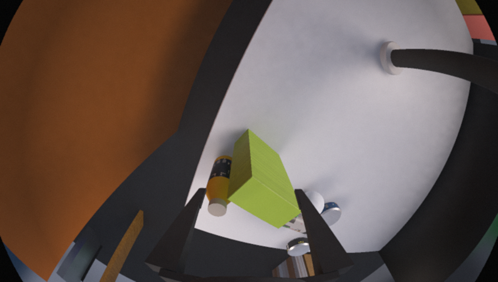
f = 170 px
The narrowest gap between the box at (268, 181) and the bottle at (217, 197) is 30 mm.
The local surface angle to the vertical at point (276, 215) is 90 degrees.
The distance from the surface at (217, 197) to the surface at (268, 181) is 100 mm.
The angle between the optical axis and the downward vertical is 21 degrees.
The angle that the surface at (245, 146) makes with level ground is 90 degrees.
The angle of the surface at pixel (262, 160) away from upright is 0 degrees.
